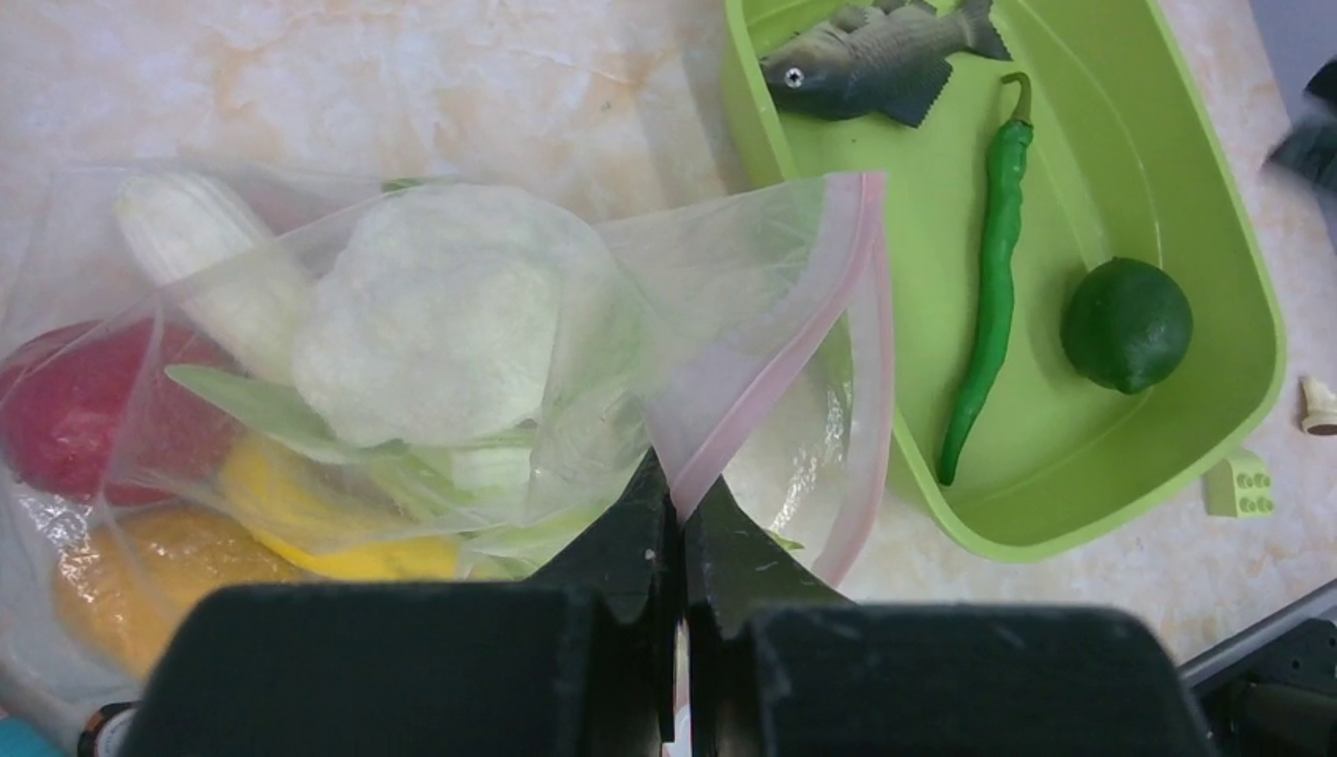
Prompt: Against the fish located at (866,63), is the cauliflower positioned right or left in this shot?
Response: left

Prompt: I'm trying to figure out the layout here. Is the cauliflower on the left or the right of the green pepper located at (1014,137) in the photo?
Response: left

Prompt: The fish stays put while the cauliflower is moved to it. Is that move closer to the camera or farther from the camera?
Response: farther

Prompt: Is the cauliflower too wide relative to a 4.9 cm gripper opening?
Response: yes

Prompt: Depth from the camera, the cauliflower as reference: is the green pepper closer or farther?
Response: farther

